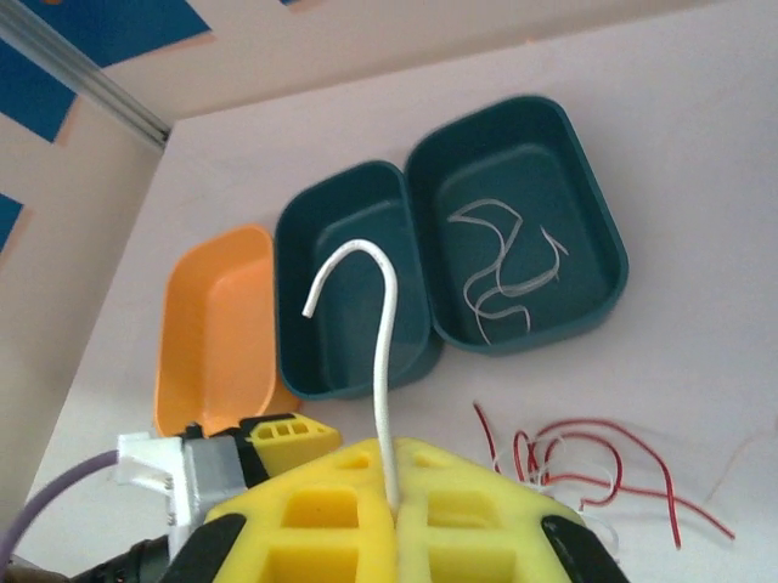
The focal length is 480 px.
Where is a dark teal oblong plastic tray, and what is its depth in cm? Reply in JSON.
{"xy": [514, 152], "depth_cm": 50.8}
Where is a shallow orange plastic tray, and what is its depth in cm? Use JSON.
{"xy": [216, 371], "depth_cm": 58.0}
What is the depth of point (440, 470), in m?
0.08
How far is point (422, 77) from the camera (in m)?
0.62
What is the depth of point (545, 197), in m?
0.48
